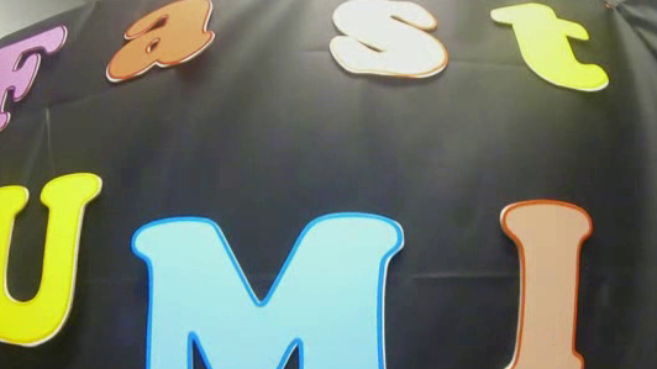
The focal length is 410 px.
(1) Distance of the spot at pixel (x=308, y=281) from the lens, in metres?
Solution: 0.436
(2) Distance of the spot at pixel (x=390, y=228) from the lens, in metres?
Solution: 0.464
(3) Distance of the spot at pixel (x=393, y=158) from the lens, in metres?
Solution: 0.510
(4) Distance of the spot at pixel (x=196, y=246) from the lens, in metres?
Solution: 0.462
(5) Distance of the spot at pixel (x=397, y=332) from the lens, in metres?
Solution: 0.418
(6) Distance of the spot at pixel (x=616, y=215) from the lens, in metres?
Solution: 0.480
